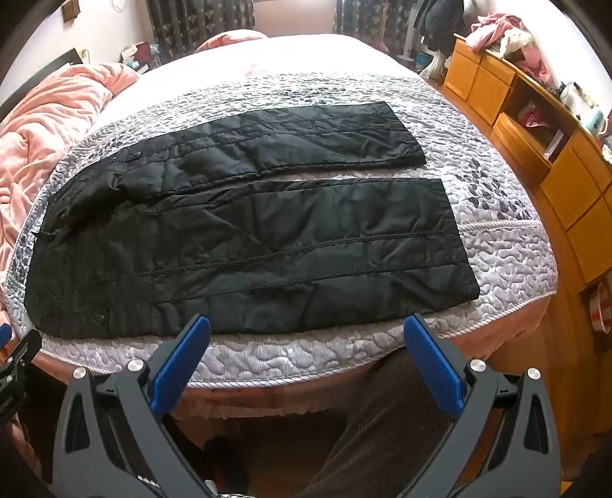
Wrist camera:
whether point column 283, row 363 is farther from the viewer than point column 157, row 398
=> Yes.
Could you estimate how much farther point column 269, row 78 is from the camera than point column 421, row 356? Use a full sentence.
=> The offset in depth of point column 269, row 78 relative to point column 421, row 356 is 45.1 centimeters.
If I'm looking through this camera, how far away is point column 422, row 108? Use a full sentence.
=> From the lens, point column 422, row 108 is about 47.5 centimeters away.
